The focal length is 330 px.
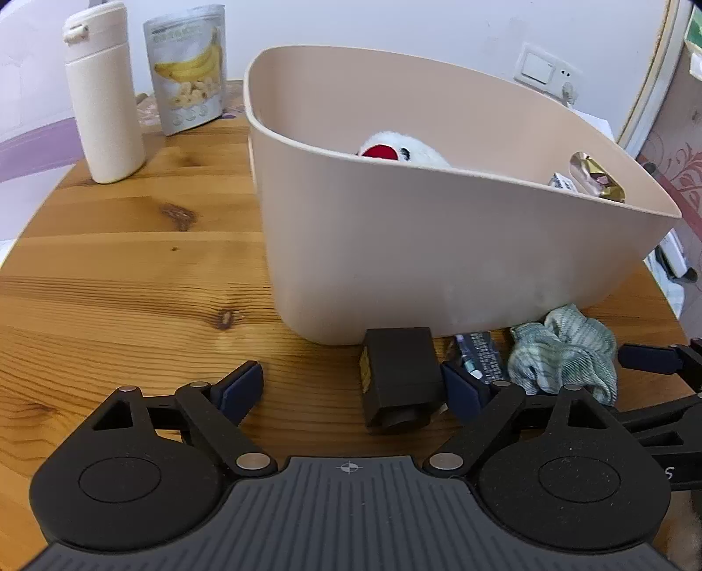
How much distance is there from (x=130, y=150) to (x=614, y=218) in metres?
0.371

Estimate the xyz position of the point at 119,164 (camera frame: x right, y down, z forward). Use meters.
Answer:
(-0.221, -0.118, 0.241)

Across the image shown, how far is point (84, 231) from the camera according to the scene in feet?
0.676

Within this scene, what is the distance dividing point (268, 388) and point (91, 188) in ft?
0.917

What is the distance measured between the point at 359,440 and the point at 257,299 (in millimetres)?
100

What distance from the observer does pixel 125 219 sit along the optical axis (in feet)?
0.723

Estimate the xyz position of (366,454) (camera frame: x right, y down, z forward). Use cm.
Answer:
(0.8, 8.0, 14.3)

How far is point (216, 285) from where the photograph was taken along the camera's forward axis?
0.635 feet

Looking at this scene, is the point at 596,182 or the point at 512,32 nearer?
the point at 596,182

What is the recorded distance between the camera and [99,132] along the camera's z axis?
0.206m

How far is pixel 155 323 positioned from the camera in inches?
6.65

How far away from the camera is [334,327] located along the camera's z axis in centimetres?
15.2

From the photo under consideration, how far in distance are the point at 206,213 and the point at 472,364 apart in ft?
0.707

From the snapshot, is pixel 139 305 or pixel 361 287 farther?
pixel 139 305

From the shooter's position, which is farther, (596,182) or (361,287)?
(596,182)

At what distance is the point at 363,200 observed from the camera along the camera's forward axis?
89 millimetres

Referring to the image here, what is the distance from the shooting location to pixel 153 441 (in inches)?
2.36

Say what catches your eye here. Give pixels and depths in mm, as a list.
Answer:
- round wooden tabletop (132, 272): 189 mm
- black box (397, 374): 133 mm
- small dark printed packet (481, 358): 158 mm
- large beige plastic bin (439, 246): 108 mm
